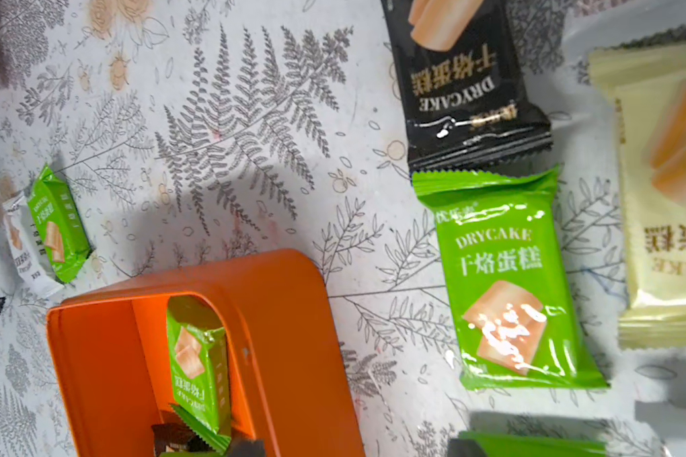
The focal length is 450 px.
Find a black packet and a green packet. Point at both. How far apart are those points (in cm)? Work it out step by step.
Black packet: at (475, 124), depth ~ 15.4 cm
Green packet: at (497, 236), depth ~ 15.7 cm
Offset in the image plane ~ 3.7 cm
Depth offset = 15.7 - 15.4 = 0.3 cm
Straight-line distance = sqrt(offset in the image plane**2 + depth offset**2) = sqrt(3.7**2 + 0.3**2) = 3.7 cm
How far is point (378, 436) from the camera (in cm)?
22.2
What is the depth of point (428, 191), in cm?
17.4
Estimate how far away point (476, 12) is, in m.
0.15
